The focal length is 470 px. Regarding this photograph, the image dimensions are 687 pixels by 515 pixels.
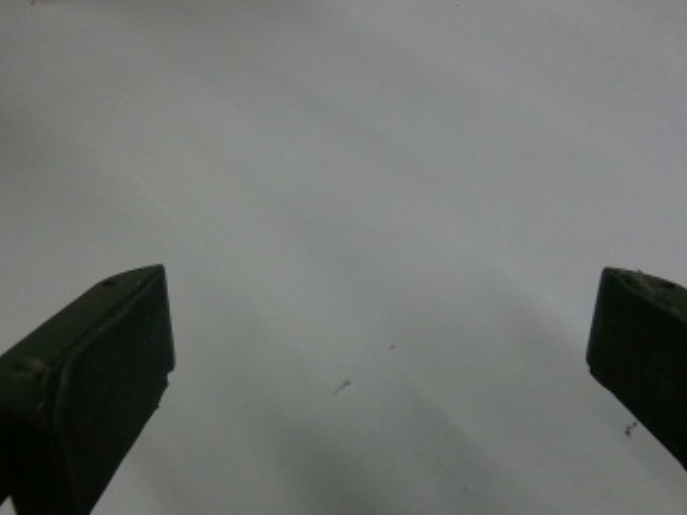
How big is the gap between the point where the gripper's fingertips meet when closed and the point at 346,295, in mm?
39

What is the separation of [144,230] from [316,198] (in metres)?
0.06

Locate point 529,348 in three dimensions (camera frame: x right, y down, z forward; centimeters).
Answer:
(5.6, 2.8, 14.1)

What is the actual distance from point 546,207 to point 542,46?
95 millimetres

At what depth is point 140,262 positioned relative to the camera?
0.16 m

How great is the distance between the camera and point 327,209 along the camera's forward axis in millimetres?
167

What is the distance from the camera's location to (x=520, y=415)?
5.16 inches

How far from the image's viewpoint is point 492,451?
126 millimetres

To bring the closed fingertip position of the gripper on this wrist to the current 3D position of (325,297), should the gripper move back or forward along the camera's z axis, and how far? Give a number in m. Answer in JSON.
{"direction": "forward", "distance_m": 0.037}

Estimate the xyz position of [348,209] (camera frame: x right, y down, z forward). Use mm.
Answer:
(2, -17, 167)

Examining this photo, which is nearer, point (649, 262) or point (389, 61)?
point (649, 262)

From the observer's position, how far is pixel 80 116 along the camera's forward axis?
0.627 ft

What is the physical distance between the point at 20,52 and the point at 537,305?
24.6 centimetres

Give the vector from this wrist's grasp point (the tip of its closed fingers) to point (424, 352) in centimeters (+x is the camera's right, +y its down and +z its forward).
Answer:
(1.6, 2.2, 2.8)

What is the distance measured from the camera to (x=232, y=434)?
5.04 inches

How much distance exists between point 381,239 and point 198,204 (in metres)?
0.07

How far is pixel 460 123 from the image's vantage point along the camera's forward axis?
0.622 ft

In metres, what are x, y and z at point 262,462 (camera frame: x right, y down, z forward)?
(-0.022, 0.055, 0.124)

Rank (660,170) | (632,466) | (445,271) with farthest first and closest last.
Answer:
1. (660,170)
2. (445,271)
3. (632,466)

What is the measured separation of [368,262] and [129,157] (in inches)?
4.02

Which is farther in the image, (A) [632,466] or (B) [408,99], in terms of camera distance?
(B) [408,99]

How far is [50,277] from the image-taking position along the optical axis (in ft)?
0.50

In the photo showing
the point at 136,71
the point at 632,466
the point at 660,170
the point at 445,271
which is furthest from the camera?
the point at 136,71

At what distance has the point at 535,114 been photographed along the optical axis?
193mm

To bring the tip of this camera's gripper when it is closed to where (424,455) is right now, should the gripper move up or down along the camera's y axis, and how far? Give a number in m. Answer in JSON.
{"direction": "down", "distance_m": 0.047}

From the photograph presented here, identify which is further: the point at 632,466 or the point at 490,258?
the point at 490,258
